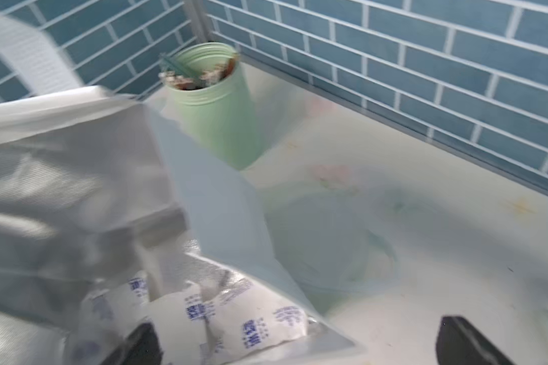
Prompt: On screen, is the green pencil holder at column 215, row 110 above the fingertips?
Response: yes

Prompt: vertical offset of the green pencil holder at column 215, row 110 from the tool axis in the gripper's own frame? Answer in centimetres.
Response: down by 9

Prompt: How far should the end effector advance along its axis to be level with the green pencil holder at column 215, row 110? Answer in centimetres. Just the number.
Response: 37

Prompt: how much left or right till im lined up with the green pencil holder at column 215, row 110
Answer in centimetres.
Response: left by 11

